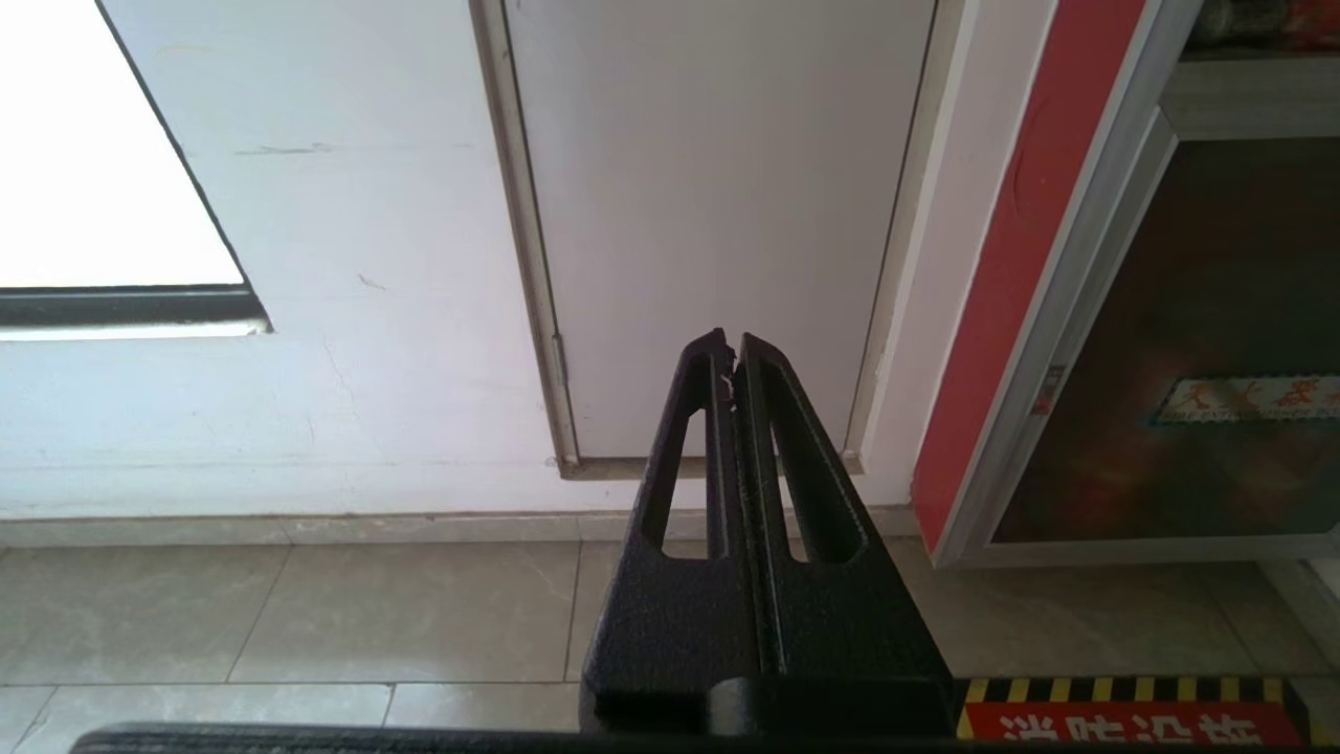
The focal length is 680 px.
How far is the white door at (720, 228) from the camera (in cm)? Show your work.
True size ≈ 49.8 cm
Endpoints: (542, 228), (888, 228)
Size in pixels = 888 - 542 = 346 px
Depth = focal length · true size / size in pixels = 680 · 49.8 / 346 = 97.9 cm
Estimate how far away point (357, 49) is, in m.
0.797
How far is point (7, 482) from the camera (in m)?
1.319
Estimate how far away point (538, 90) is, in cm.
85.6
